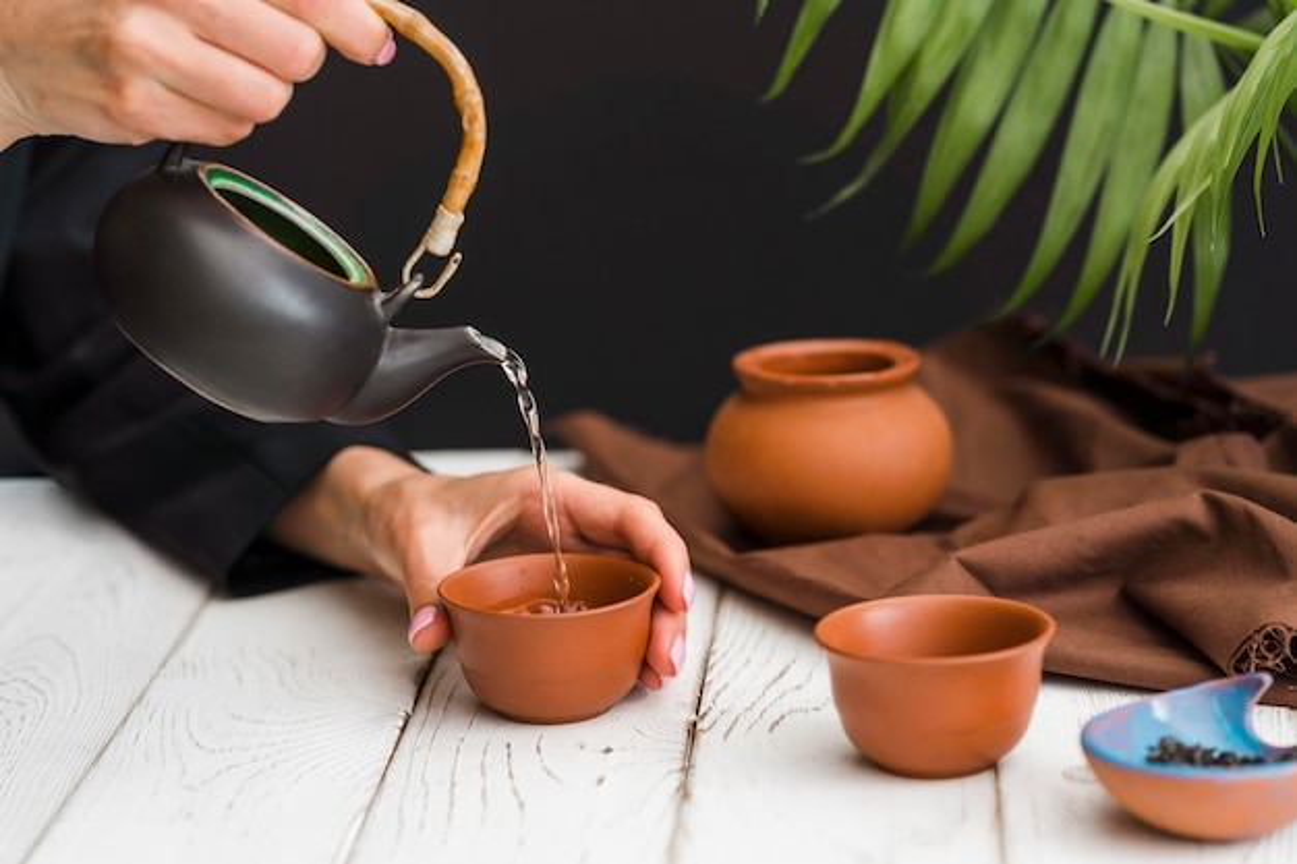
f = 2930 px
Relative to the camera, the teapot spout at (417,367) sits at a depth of 94.9 centimeters.
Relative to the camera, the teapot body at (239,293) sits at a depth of 90.1 centimeters.
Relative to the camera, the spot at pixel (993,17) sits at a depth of 113.1 centimeters.
